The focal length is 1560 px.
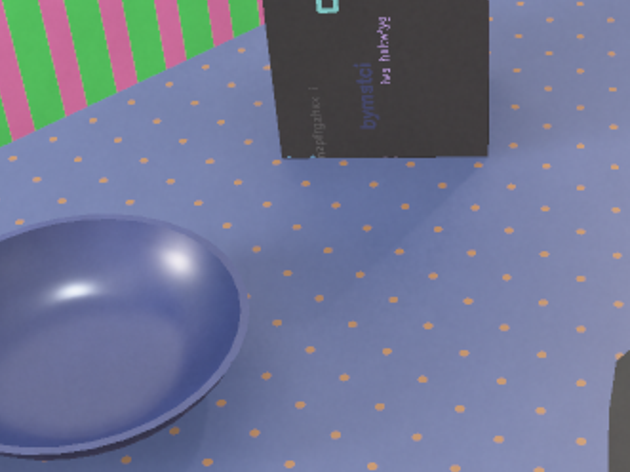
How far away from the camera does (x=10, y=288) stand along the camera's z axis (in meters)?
0.57

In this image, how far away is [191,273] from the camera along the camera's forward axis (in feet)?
1.85

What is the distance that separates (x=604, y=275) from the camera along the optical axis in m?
0.57

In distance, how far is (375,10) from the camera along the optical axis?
1.942 ft
